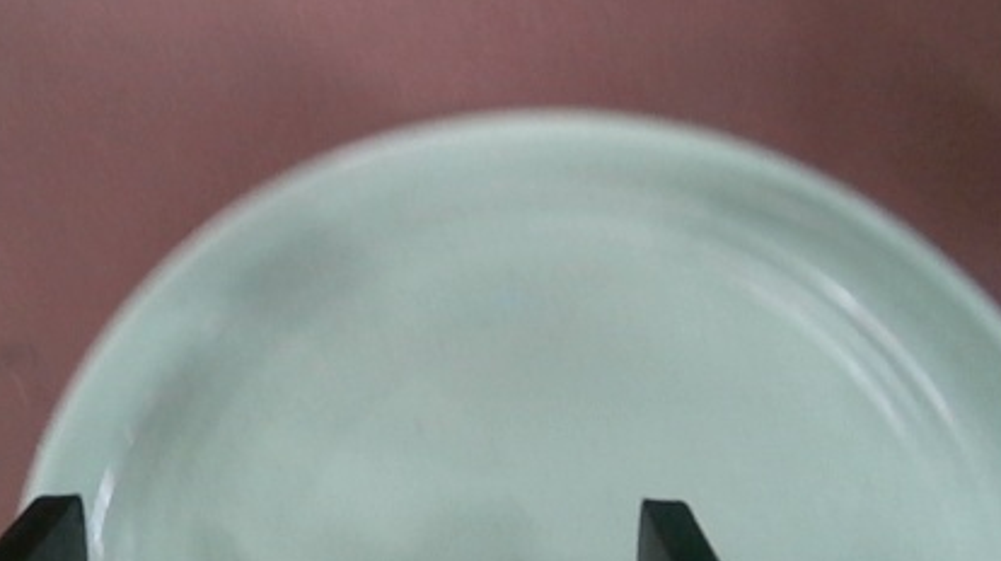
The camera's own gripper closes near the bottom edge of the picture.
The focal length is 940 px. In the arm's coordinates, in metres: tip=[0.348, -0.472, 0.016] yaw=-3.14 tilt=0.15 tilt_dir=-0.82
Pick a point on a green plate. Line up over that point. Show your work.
Green plate: pixel (400, 395)
Spot straight below the gripper: (381, 513)
Offset right in the image ≈ 0.004 m
Offset up in the image ≈ 0.024 m
Image right, in the arm's axes = (cos(yaw), sin(yaw)) = (cos(-3.14), sin(-3.14)) = (-1.000, -0.002)
Image up, in the arm's axes = (-sin(yaw), cos(yaw)) = (0.002, -1.000)
Move = offset right * image right + offset up * image up = 0.004 * (-1.000, -0.002) + 0.024 * (0.002, -1.000) = (-0.004, -0.024) m
New position = tip + move = (0.348, -0.472) + (-0.004, -0.024) = (0.344, -0.496) m
Length of the move = sqrt((-0.004)^2 + (-0.024)^2) = 0.024 m
Lined up before the move (within 0.02 m)? 0.024 >= 0.02, so no
